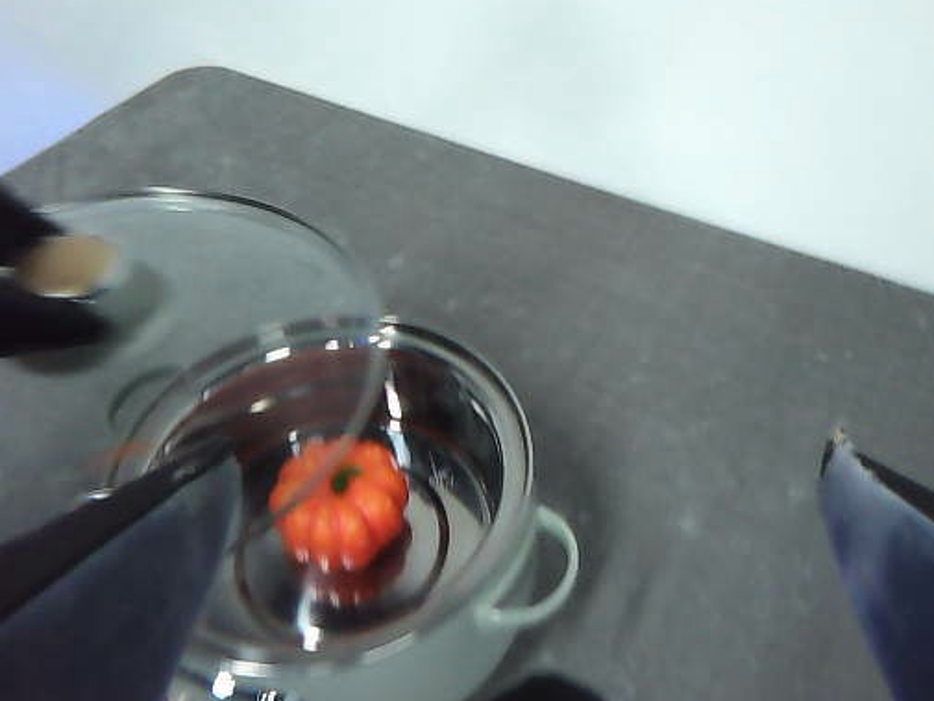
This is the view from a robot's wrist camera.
In this image, the pumpkin seen at x=343, y=500 sits on the gripper's left.
Measured along the approach axis, the fingertips are short of the pumpkin seen at x=343, y=500 by 0.301 meters.
In the gripper frame, the vertical correction needed to align with the pumpkin seen at x=343, y=500 is 0.215 meters down.
